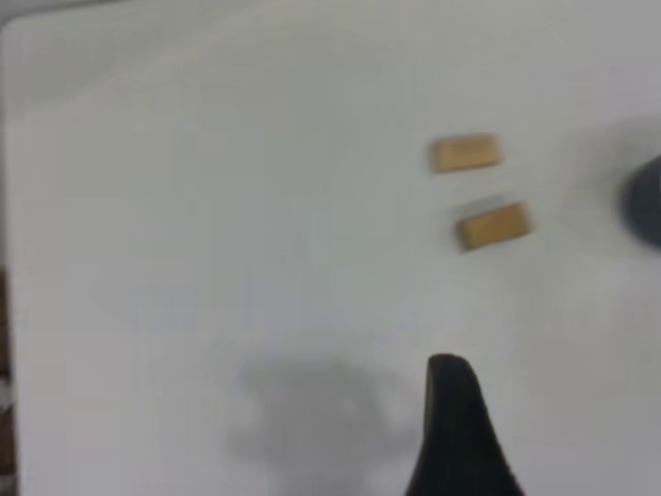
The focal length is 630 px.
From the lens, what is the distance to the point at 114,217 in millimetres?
644

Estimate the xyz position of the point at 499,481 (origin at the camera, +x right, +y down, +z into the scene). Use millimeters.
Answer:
(21, 30, 84)

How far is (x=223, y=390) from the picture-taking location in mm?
606

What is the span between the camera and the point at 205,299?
62.4 cm

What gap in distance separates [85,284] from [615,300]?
513mm

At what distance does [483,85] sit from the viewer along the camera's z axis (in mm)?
650

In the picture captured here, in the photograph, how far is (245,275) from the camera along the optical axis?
62.6cm

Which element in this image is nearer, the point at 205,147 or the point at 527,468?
the point at 527,468

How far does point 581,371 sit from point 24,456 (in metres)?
0.529

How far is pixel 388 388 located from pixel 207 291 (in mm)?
200

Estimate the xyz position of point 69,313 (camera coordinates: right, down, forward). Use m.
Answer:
(-0.264, 0.058, 0.628)

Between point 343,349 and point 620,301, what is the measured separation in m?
0.265

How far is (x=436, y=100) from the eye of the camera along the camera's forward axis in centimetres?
64.9

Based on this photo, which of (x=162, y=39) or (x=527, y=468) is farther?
(x=162, y=39)

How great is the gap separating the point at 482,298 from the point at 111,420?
1.224 feet

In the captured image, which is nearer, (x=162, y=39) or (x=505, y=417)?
(x=505, y=417)

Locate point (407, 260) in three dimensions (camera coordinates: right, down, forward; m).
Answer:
(0.069, 0.005, 0.620)

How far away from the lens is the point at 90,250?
2.097 ft

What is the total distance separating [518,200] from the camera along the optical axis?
2.049ft

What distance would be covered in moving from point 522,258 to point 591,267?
0.064 meters

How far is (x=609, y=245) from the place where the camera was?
2.006 ft
